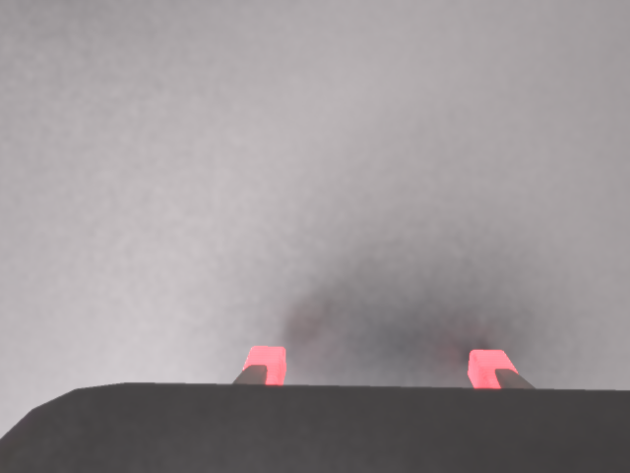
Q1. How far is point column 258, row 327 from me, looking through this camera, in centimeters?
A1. It's about 13.6cm away.

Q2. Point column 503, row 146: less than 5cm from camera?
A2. nope

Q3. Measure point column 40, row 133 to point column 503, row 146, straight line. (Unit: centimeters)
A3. About 13.9cm, straight-line.

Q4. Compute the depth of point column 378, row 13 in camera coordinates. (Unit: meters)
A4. Depth: 0.132m.

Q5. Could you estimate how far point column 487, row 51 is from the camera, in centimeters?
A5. Estimated at 12.7cm.

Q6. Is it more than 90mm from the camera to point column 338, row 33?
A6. yep

